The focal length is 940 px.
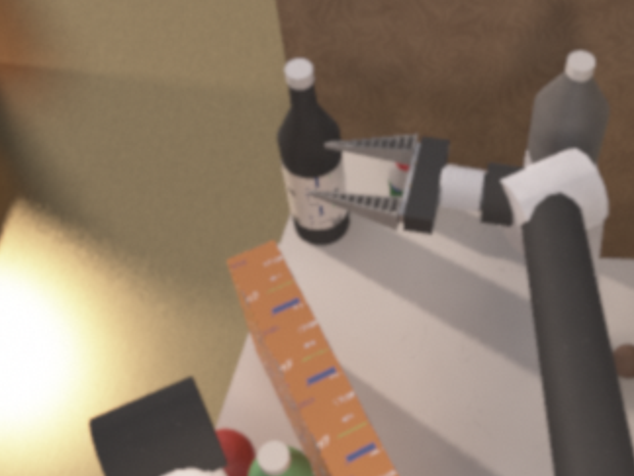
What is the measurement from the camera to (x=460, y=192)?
3.262ft

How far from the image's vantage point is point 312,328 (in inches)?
37.65

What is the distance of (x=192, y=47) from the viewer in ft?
7.777

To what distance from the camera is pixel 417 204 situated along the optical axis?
0.984m

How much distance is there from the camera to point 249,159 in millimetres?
2164

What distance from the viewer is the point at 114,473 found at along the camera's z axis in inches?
20.04

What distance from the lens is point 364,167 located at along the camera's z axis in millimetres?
1333

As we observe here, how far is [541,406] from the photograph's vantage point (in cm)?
111.4

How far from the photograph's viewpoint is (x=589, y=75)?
99.9cm
